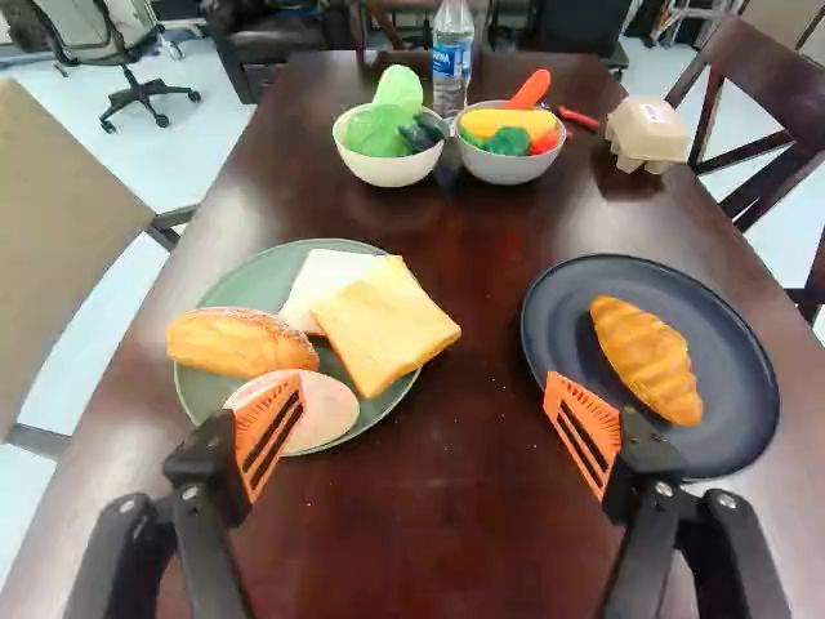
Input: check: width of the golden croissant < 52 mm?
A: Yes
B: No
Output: B
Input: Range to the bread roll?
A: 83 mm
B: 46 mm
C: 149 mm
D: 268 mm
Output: D
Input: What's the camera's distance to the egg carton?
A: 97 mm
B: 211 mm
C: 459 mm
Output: C
